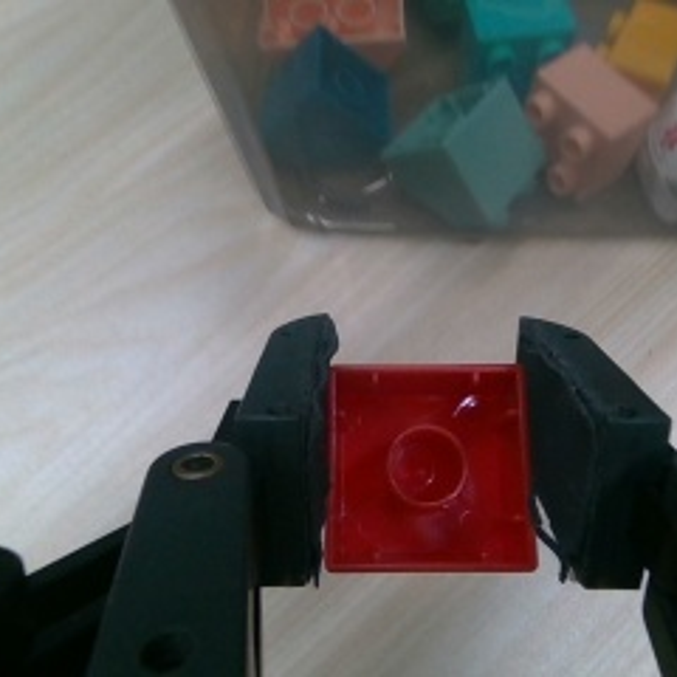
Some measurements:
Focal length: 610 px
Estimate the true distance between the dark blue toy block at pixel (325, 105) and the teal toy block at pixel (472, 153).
0.041 meters
